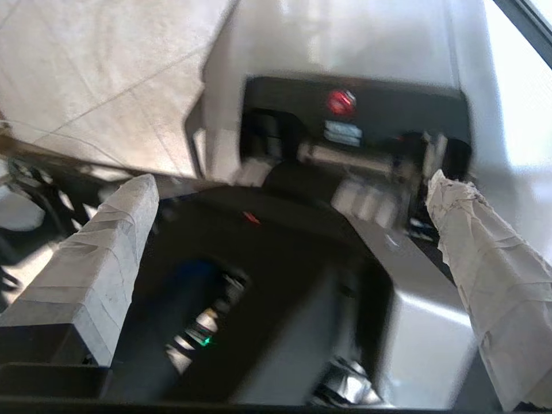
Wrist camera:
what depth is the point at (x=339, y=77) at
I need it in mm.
Its depth is about 409 millimetres.

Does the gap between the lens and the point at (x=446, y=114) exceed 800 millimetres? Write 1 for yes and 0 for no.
0

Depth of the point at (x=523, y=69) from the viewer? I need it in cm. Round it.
32 centimetres, roughly.

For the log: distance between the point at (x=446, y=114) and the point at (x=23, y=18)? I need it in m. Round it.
They're about 1.17 metres apart.

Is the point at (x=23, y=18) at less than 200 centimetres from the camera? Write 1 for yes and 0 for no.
1

